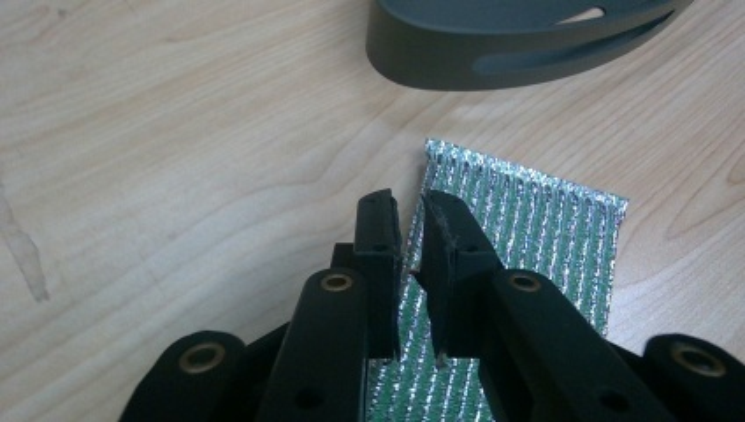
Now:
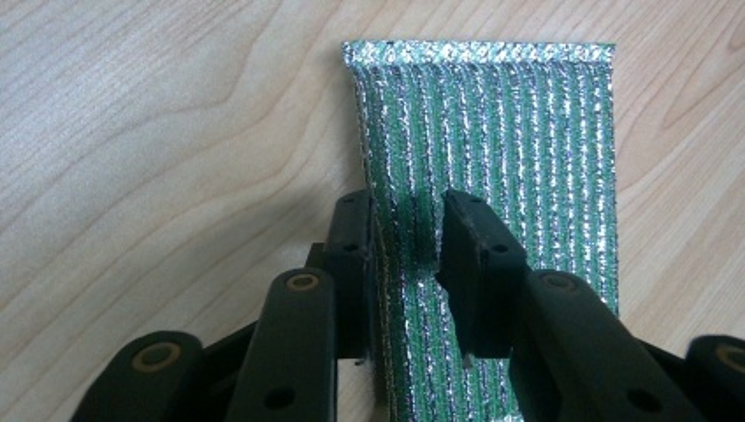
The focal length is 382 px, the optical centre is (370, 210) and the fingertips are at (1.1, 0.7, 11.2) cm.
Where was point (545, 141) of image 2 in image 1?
[550, 238]
